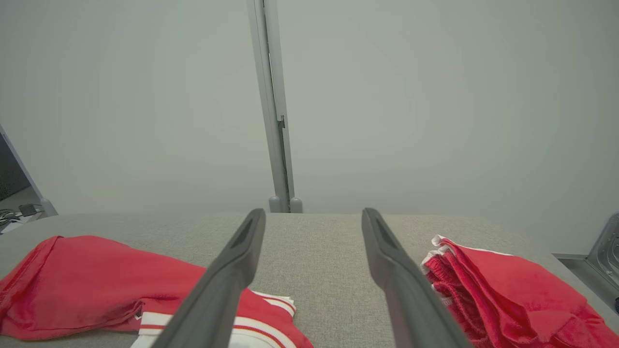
Q: From where this photo was taken, how far away is the spot at (464,74)?
A: 565 millimetres
Q: Is the garment seen at (97,280) less than 620 millimetres out from the lens?
A: yes
Q: Assess if the red cloth seen at (508,290) is at a larger distance from the camera than the spot at (450,268).
A: no
Q: what is distance of the spot at (40,312) to the camera
A: 237 millimetres
